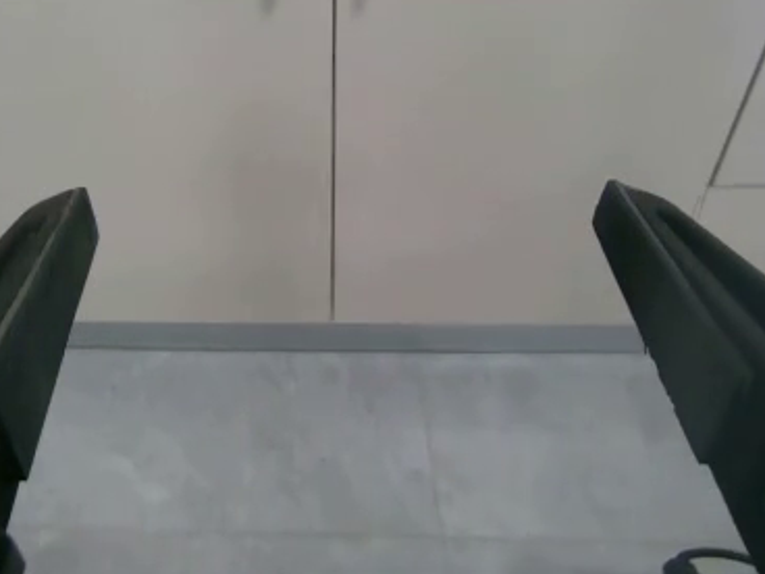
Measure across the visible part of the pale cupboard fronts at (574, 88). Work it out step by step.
Actual size ≈ 39.6 cm
Endpoints: (339, 88), (745, 88)
Apparent size = 745 - 339 = 406 px
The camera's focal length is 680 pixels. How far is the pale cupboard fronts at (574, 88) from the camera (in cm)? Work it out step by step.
Distance from the camera = focal length * actual size / apparent size = 680 * 39.6 / 406 = 66.3 cm
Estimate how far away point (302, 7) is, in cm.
61.9
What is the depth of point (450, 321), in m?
0.86
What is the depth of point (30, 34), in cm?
64.5
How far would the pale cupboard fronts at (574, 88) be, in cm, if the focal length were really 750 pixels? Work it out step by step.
Distance from the camera = focal length * actual size / apparent size = 750 * 39.6 / 406 = 73.2 cm
